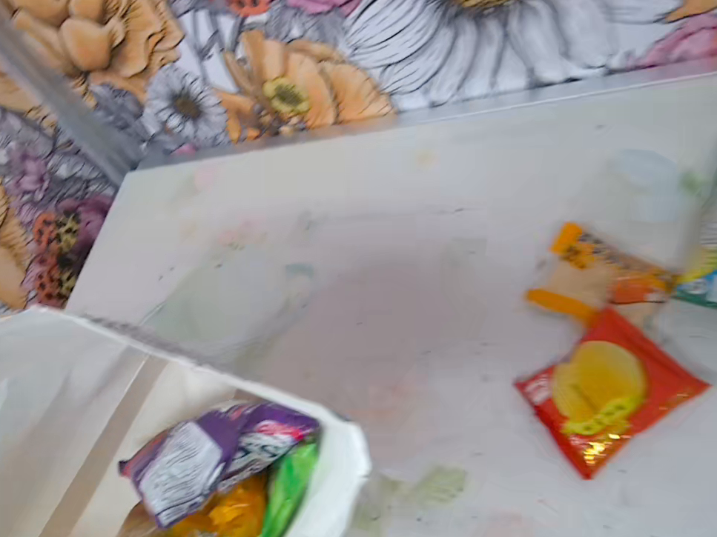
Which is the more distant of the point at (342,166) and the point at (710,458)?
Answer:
Comparing the point at (710,458) and the point at (342,166), the more distant object is the point at (342,166).
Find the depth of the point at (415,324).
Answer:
Seen from the camera, the point at (415,324) lies at a depth of 489 millimeters.
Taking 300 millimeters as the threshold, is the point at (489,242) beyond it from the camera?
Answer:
yes
